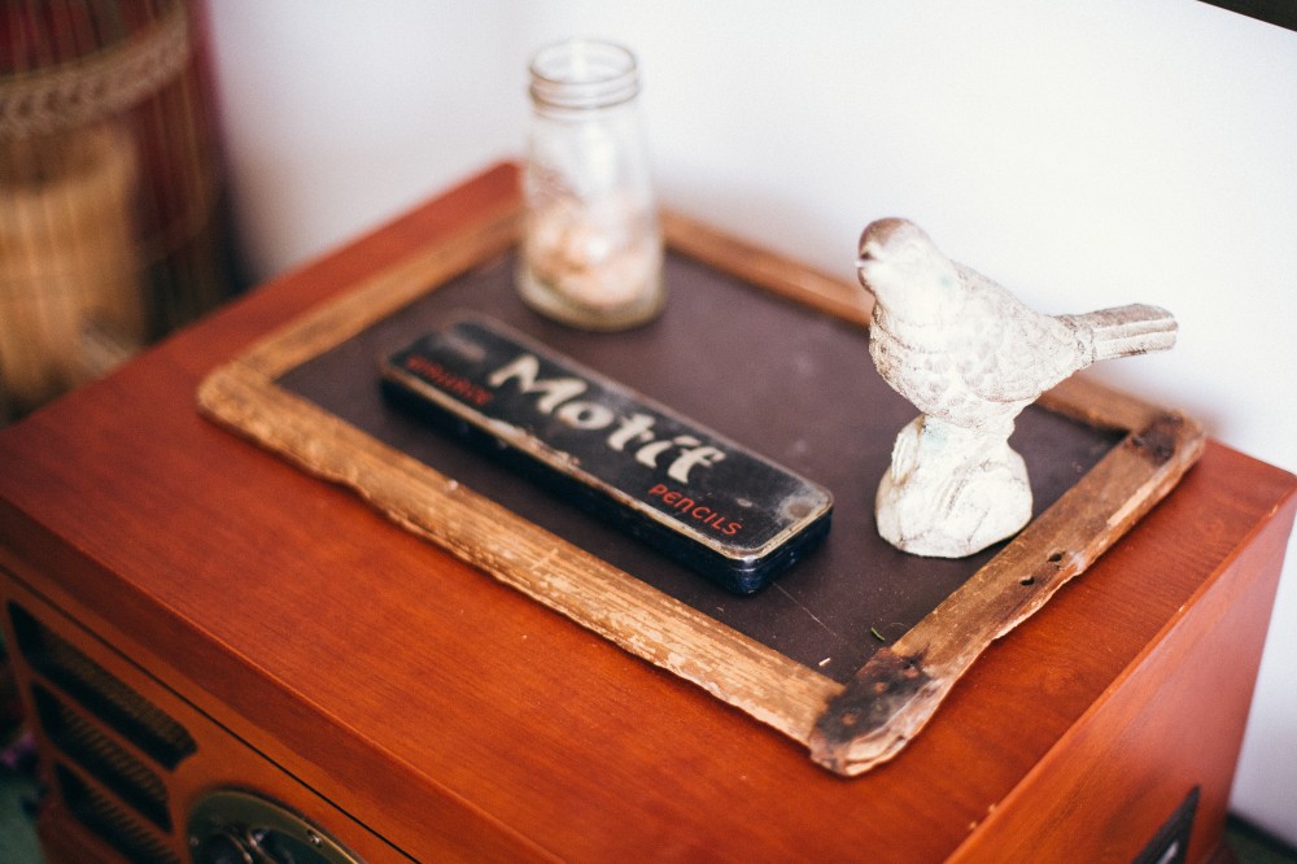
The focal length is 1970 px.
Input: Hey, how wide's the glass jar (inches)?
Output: 2.1
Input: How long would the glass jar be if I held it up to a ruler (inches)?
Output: 4.7
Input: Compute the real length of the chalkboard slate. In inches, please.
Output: 11.8
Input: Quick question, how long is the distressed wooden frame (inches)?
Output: 12.5
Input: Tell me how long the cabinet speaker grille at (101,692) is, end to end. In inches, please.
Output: 3.5
